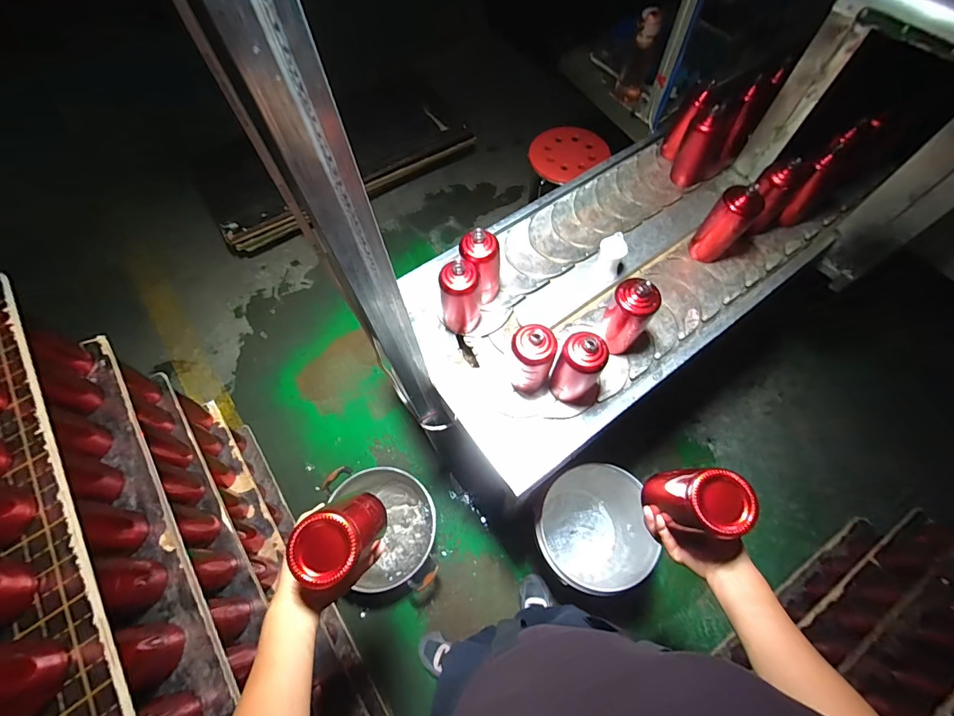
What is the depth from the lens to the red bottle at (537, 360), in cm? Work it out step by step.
Opposite edges: (531, 324), (531, 395)
Physical size across the line of sight ≈ 13.7 cm
Size in pixels = 395 - 324 = 71 px
Focal length ≈ 420 px
Distance = focal length * physical size / size in pixels = 420 * 13.7 / 71 = 81.0 cm
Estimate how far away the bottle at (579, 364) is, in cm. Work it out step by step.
Opposite edges: (590, 332), (569, 404)
Physical size across the line of sight ≈ 14.1 cm
Size in pixels = sqrt((590 - 569)^2 + (404 - 332)^2) = 75 px
Distance = focal length * physical size / size in pixels = 420 * 14.1 / 75 = 79.0 cm
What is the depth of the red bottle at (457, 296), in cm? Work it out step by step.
Opposite edges: (456, 257), (465, 334)
Physical size across the line of sight ≈ 15.9 cm
Size in pixels = sqrt((465 - 456)^2 + (334 - 257)^2) = 78 px
Distance = focal length * physical size / size in pixels = 420 * 15.9 / 78 = 85.6 cm
